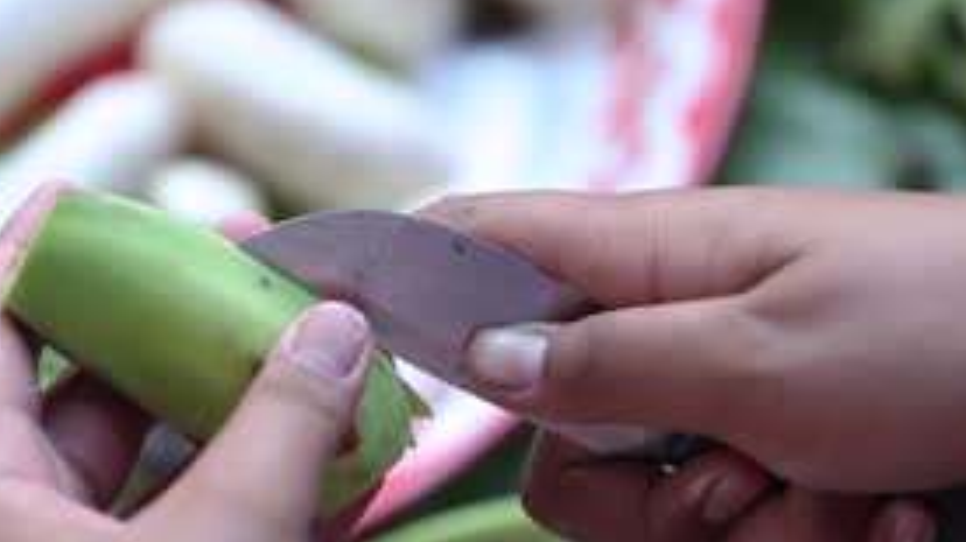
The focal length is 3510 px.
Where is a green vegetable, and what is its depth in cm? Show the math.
Location: (183, 323)
Opposite edges: (33, 239), (404, 449)
Apparent size = √((404 - 33)² + (449 - 239)²) = 426 px
Physical size ≈ 8.5 cm
Depth = focal length × physical size / apparent size = 3510 × 8.5 / 426 = 70.0 cm
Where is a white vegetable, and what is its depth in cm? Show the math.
Location: (295, 103)
Opposite edges: (152, 22), (439, 183)
Apparent size = √((439 - 152)² + (183 - 22)²) = 329 px
Physical size ≈ 10.4 cm
Depth = focal length × physical size / apparent size = 3510 × 10.4 / 329 = 111.0 cm
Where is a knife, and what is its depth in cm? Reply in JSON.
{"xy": [509, 288], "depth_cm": 72.3}
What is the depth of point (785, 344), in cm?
72.5
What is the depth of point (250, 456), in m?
0.663
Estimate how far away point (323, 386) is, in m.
0.676
